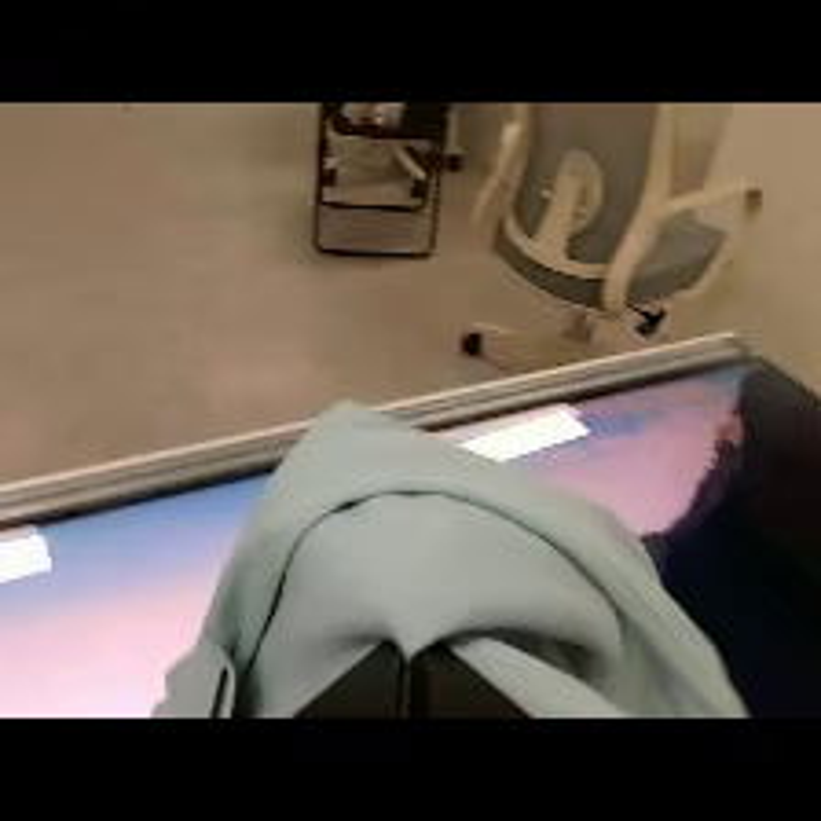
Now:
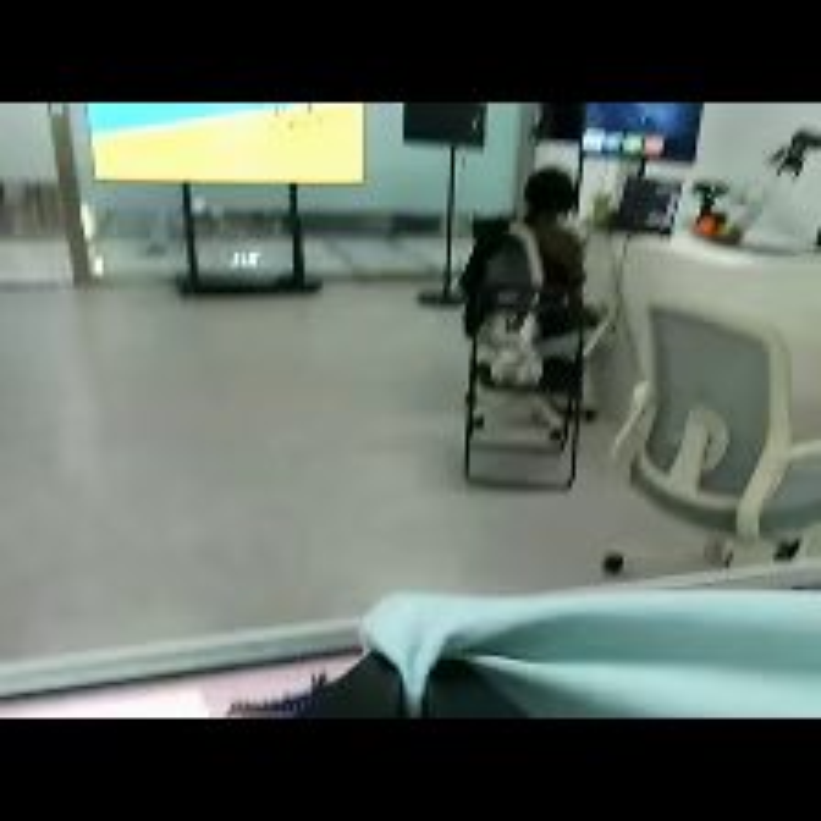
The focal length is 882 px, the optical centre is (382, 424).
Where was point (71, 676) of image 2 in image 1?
out of view
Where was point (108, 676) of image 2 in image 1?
out of view
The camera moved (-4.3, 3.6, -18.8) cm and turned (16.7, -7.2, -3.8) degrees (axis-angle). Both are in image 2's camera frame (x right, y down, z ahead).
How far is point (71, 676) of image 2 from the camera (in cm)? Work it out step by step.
Match in image 1: out of view, so can't triangulate
Depth ≈ 98.4 cm
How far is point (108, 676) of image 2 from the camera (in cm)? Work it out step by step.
Match in image 1: out of view, so can't triangulate
Depth ≈ 98.9 cm
